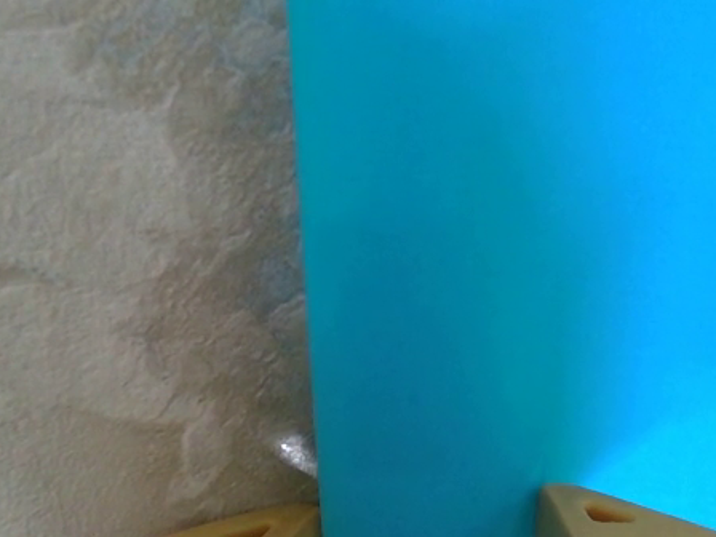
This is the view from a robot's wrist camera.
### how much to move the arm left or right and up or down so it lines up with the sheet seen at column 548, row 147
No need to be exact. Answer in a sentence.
Depth aside, aligning with the sheet seen at column 548, row 147 needs a move of 0.02m right and 0.05m up.

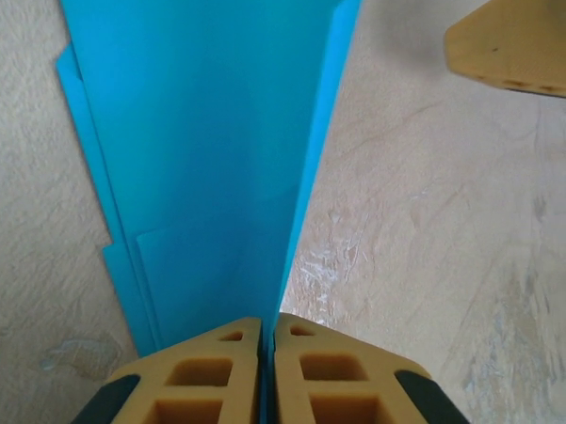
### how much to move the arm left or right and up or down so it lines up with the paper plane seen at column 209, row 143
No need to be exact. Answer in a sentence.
Depth aside, aligning with the paper plane seen at column 209, row 143 needs a move of 0.01m left and 0.04m up.

